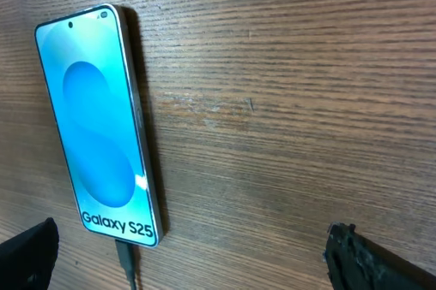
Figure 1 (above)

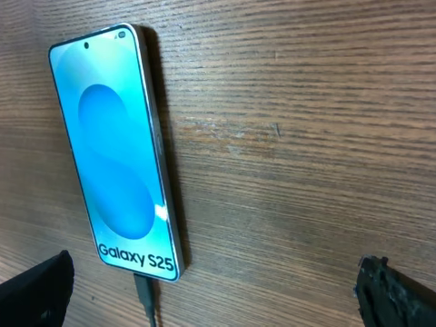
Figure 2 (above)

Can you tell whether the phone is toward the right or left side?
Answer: left
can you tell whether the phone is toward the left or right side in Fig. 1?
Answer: left
